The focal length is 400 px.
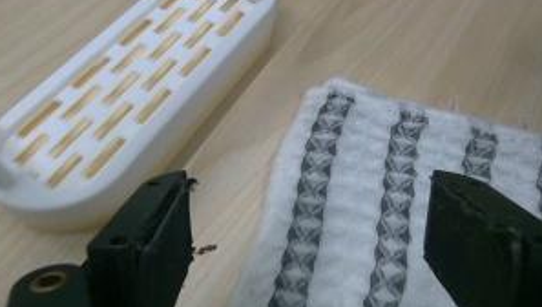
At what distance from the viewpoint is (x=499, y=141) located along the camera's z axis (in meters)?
0.185

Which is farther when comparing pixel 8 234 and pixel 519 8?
pixel 519 8

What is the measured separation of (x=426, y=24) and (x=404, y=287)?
158 mm

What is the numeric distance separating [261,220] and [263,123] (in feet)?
0.161

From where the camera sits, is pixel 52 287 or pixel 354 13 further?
pixel 354 13

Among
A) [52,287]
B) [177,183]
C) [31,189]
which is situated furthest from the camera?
[31,189]

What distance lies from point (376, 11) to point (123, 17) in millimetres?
142

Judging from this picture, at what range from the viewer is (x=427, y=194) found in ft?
0.551

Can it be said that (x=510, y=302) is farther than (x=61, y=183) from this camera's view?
No

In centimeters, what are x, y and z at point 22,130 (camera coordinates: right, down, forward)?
(-10.2, -0.9, 16.4)

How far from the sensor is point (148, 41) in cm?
19.5

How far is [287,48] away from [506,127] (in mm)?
117

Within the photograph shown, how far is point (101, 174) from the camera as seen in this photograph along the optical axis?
0.472 ft

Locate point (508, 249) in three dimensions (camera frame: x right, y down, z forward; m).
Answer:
(0.041, 0.016, 0.066)

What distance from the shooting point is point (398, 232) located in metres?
0.160

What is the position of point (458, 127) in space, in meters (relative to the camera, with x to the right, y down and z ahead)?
(0.090, -0.013, 0.189)

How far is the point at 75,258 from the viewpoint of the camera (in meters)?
0.150

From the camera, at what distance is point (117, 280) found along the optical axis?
66mm

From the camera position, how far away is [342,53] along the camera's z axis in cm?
21.6

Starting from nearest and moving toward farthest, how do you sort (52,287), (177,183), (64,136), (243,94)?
1. (52,287)
2. (177,183)
3. (64,136)
4. (243,94)

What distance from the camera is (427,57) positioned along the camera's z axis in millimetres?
219

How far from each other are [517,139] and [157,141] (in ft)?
0.541

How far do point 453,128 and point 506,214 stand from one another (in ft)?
0.409
